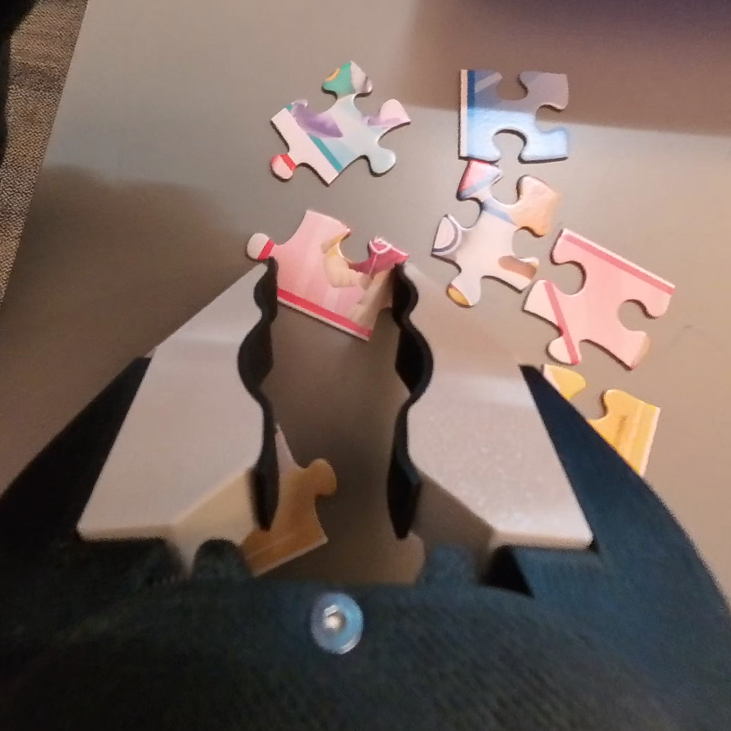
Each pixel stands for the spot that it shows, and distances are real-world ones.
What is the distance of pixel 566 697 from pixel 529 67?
0.612 ft

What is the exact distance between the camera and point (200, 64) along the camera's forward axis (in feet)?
0.505

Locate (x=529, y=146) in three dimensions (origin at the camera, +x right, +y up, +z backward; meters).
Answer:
(0.059, 0.080, -0.160)

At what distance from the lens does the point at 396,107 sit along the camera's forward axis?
0.157 metres

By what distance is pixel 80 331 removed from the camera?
0.147 m

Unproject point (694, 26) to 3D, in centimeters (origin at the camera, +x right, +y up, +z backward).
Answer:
(12.5, 13.0, -16.6)

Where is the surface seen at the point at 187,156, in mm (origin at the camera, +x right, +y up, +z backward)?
(-65, 76, -152)

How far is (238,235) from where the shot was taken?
0.499ft

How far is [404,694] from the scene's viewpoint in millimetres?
50

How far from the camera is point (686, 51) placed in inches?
6.53

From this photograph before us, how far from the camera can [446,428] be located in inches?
3.20

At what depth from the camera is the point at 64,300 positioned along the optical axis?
5.79 inches

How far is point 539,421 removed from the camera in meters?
0.083
